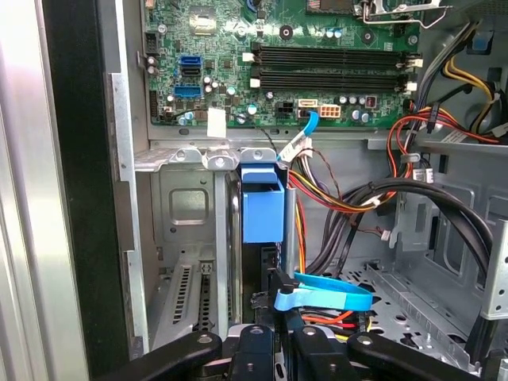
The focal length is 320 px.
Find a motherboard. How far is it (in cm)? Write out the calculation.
Position in the image: (268, 63)
Opposite edges: (146, 64), (420, 64)
Size in pixels = 420 − 146 = 274 px
Real size ≈ 24.6 cm
Distance = focal length × real size ÷ size in pixels = 320 × 24.6 ÷ 274 = 28.7 cm
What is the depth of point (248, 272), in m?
0.173
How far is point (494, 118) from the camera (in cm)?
32.8
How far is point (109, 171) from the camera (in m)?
0.133
